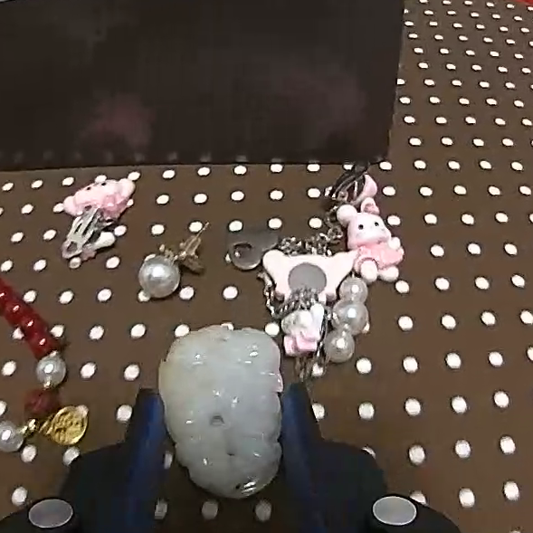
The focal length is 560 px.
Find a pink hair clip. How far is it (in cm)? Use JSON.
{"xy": [96, 207], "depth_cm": 17.1}
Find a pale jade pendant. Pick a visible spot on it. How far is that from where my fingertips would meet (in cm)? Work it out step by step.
Where the fingertips would meet: at (221, 429), depth ≈ 12.9 cm
Pale jade pendant: at (222, 406), depth ≈ 11.8 cm
Forward = object depth - fingertip depth = 11.8 - 12.9 = -1.1 cm
Right of the fingertips ≈ 0.0 cm
Down from the fingertips ≈ -0.8 cm
Distance = sqrt(forward^2 + right^2 + down^2) = sqrt((-1.1)^2 + 0.0^2 + (-0.8)^2) = 1.4 cm
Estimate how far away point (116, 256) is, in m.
0.167
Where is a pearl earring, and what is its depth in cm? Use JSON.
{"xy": [160, 273], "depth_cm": 15.1}
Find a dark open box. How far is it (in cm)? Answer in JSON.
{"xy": [172, 52], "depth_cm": 14.9}
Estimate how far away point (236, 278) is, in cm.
15.7
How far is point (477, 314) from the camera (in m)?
0.141
